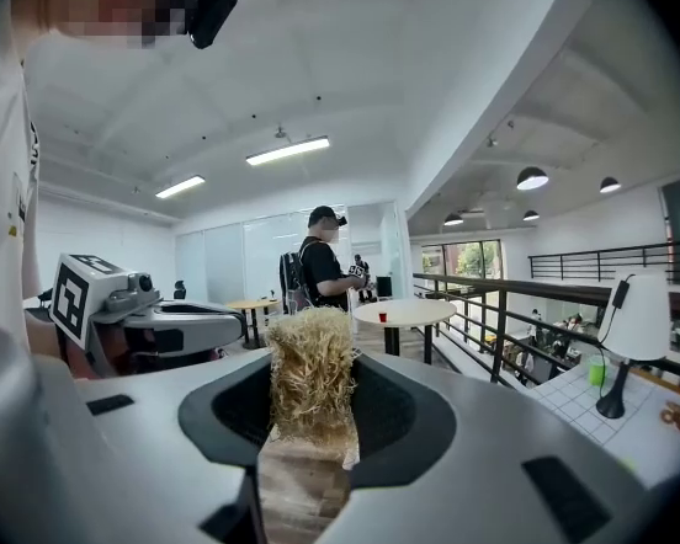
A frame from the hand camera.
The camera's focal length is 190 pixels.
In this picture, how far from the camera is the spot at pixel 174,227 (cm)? 375.7
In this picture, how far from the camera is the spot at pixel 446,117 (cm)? 134.5
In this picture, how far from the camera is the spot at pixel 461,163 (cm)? 160.3
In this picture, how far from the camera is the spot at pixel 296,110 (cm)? 222.2
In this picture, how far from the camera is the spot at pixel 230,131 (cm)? 233.6
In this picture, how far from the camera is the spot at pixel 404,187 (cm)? 319.0
